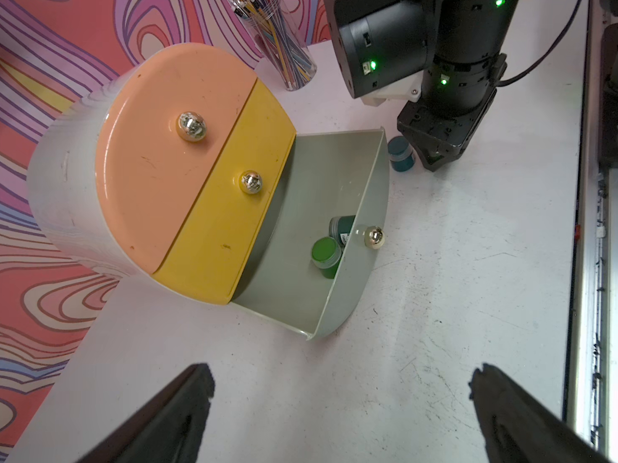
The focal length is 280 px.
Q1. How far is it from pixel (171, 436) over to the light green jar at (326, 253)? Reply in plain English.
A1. Estimated: 0.234 m.

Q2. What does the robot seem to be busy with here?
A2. Sorting small jars and a drawer

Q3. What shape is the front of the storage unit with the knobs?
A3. Its front is rounded, with curved outer edges.

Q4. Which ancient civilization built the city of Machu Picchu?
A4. The Inca

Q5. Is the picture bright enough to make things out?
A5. Yes, the scene is brightly lit and the main objects are easy to see.

